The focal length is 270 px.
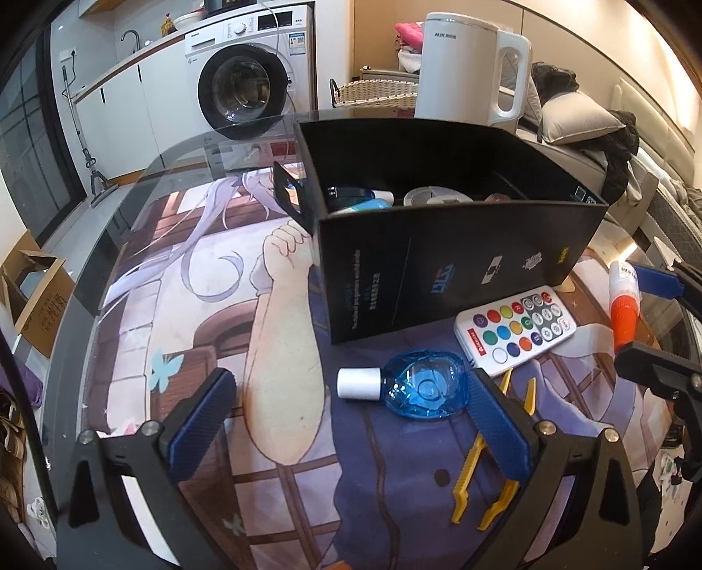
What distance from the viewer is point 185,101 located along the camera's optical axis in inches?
37.10

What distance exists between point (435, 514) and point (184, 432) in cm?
10.0

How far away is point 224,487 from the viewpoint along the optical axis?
0.276ft

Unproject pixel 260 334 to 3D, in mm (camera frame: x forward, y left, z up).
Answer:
(135, 47, -23)

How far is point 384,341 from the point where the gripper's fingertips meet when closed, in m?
0.020

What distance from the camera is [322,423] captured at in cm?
10.7

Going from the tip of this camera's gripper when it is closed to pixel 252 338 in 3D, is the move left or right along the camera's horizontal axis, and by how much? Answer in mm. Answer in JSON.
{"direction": "left", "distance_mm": 50}

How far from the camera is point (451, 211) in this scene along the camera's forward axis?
0.275 feet

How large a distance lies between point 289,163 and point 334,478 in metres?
0.298

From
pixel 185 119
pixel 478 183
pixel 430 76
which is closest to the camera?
pixel 478 183

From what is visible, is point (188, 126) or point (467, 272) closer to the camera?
point (467, 272)

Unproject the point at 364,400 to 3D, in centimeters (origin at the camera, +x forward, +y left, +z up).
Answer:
(11.4, -0.7, -4.9)

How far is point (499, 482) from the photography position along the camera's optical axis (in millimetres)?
84

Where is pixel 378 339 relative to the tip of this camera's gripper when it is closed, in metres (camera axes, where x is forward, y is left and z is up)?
(0.003, -0.015, 0.011)

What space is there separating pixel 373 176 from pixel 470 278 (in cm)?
11.3

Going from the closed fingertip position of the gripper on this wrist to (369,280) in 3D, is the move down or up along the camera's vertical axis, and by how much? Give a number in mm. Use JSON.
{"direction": "up", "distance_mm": 39}

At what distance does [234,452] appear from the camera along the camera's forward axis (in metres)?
0.095

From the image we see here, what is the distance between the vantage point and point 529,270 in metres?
0.127

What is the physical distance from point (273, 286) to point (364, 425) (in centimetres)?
9.4

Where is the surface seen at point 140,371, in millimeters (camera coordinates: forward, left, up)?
(116, 121, -46)

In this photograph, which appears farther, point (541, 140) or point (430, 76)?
point (541, 140)

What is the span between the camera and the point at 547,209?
93 mm

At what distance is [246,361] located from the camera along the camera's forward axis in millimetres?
125

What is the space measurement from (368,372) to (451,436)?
0.049m

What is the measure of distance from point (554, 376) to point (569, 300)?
0.232ft

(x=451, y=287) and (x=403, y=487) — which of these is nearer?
(x=403, y=487)

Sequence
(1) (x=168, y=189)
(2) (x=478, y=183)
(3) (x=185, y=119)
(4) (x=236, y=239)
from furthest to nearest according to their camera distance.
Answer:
(3) (x=185, y=119), (1) (x=168, y=189), (2) (x=478, y=183), (4) (x=236, y=239)
